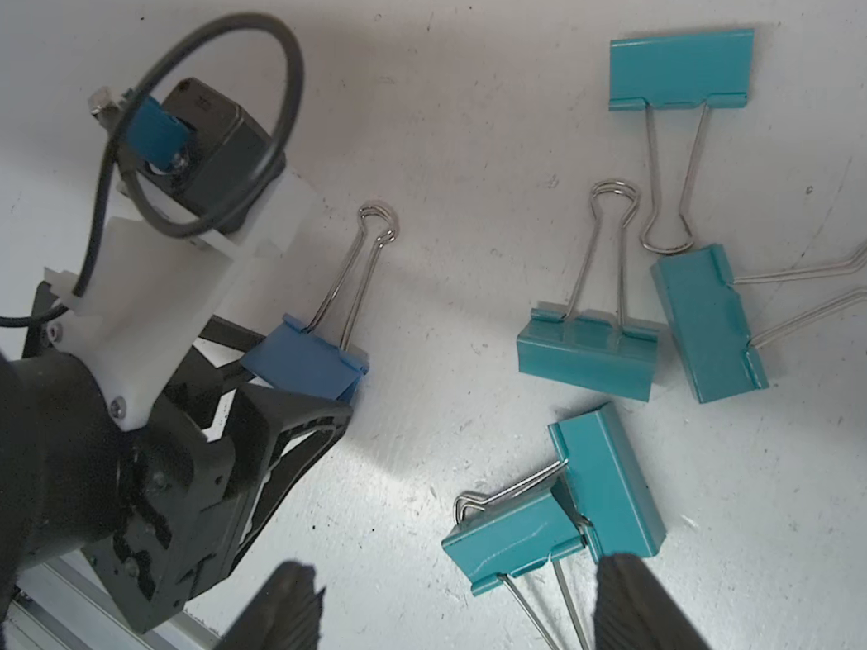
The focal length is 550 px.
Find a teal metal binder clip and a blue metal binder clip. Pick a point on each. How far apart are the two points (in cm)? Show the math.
Teal metal binder clip: pixel (581, 505), depth ≈ 20.3 cm
Blue metal binder clip: pixel (592, 350), depth ≈ 19.8 cm
Difference across the image ≈ 5.4 cm
Depth difference = 20.3 - 19.8 = 0.5 cm
Straight-line distance = √(difference across the image² + depth difference²) = √(5.4² + 0.5²) = 5.4 cm
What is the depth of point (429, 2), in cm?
25.7
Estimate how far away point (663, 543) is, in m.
0.198
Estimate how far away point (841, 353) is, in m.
0.188
